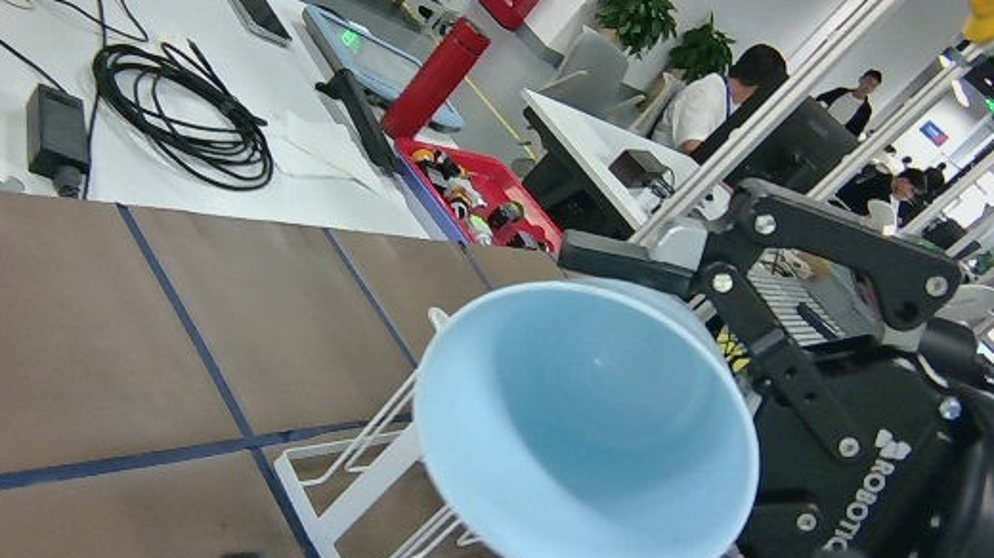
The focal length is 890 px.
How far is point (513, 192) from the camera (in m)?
1.594
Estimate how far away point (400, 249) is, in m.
1.007
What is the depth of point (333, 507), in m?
0.599
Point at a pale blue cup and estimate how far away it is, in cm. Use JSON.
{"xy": [583, 423], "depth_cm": 26.6}
